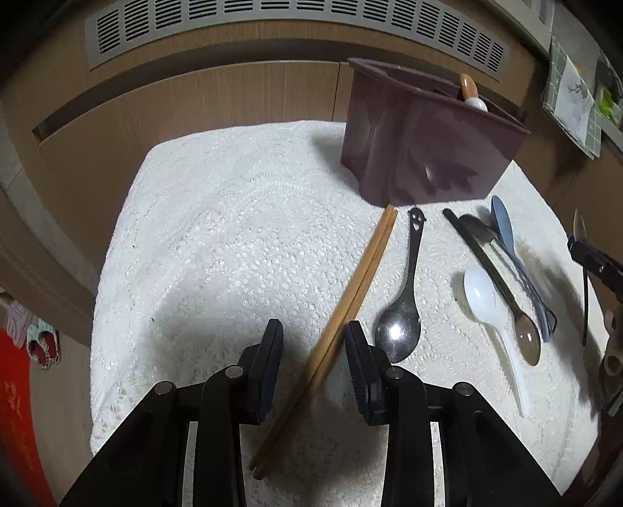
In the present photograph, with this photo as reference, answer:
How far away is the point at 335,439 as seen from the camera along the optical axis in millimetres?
98

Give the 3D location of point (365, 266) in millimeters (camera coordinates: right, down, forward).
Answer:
(35, 2, 155)

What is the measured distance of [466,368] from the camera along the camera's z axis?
121mm

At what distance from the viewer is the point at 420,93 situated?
0.109 m

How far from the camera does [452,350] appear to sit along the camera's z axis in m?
0.128

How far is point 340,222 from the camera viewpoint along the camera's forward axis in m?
0.177

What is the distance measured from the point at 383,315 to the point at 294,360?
5.9 cm

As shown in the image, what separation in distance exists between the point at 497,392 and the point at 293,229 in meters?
0.190

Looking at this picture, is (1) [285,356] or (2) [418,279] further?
(2) [418,279]

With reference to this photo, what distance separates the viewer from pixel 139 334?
114 millimetres

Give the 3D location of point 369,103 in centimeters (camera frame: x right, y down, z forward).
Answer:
(4.1, -11.5, 14.2)

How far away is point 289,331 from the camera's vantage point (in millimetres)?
129

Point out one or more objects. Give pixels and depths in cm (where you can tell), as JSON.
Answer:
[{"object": "brown translucent spoon", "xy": [506, 296], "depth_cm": 14.9}, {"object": "white lace cloth", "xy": [234, 242]}, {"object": "white plastic spoon", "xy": [483, 296], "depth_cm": 14.1}, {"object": "metal spoon", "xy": [402, 312], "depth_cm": 13.9}, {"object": "blue spoon", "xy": [504, 229], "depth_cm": 18.0}, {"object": "dark purple utensil holder", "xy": [423, 143], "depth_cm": 14.6}]

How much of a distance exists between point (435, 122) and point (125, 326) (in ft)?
0.811

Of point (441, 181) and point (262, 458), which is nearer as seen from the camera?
point (262, 458)

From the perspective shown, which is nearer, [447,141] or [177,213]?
[447,141]

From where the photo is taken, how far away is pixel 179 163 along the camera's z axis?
20.5 cm

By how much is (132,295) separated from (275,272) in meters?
0.101
